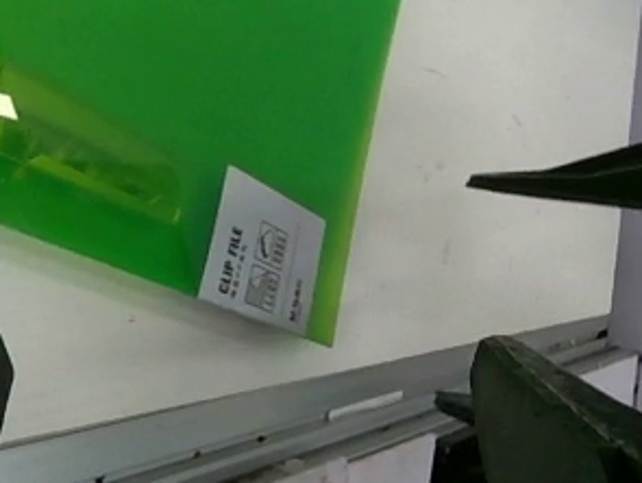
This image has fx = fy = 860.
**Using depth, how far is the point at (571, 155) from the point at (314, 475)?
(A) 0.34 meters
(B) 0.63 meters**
(A) 0.34 meters

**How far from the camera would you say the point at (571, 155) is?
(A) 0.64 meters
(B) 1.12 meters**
(A) 0.64 meters

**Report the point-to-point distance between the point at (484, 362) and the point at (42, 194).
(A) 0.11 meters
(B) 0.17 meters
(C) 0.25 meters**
(B) 0.17 meters

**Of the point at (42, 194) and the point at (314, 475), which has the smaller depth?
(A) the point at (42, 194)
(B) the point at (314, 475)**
(A) the point at (42, 194)

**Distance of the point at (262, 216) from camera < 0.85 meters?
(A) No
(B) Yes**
(B) Yes

